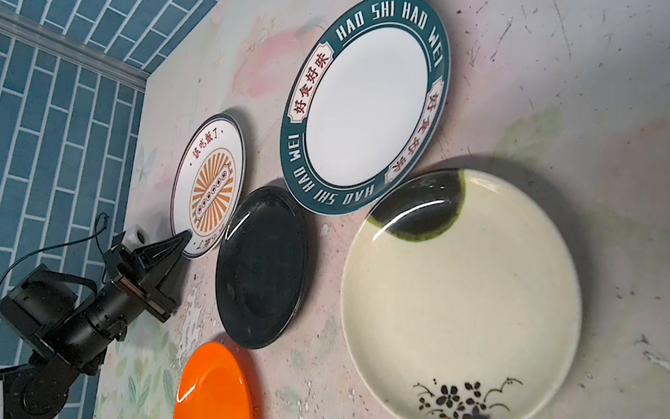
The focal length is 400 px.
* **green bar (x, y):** No green bar in this image.
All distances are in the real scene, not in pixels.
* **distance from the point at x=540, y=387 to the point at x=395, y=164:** 0.158 meters.
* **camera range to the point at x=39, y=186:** 0.702 meters.
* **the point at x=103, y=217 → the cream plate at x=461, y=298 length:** 0.768 meters.
